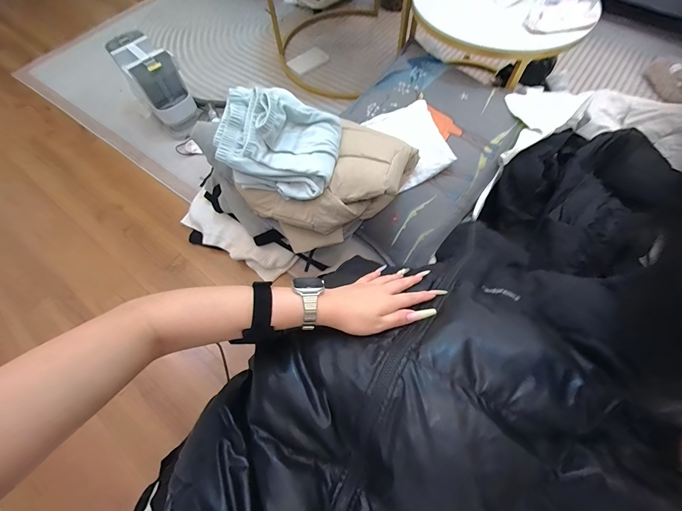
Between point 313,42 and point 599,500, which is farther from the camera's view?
point 313,42

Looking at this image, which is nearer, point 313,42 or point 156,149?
point 156,149

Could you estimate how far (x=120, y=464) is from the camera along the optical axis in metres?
0.749

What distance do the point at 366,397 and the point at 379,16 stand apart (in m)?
1.780

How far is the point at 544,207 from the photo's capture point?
82.0 centimetres

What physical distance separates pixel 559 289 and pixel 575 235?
35.7 cm

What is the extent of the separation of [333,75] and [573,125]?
3.096 feet

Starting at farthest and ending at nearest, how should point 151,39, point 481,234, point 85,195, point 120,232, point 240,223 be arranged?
point 151,39 → point 85,195 → point 120,232 → point 240,223 → point 481,234

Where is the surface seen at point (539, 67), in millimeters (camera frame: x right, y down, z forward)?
(737, -698, 1161)

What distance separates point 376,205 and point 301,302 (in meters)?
0.509

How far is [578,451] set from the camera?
342 millimetres

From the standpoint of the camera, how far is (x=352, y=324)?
15.16 inches

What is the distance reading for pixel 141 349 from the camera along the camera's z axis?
29.8 centimetres

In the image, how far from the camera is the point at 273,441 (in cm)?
37.0

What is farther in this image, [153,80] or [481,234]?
[153,80]

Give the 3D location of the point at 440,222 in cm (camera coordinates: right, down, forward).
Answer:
(27.4, -9.2, 86.2)

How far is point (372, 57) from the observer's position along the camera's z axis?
1.387 m

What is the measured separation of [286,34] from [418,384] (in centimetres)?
171.0

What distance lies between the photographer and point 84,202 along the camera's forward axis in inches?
44.06

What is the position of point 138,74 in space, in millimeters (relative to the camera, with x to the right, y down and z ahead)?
(-651, -583, 1003)

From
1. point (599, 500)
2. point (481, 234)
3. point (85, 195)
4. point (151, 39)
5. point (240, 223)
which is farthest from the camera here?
point (151, 39)

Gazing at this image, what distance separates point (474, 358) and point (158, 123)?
126.1cm

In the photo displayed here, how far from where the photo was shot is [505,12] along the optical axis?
88.9 centimetres
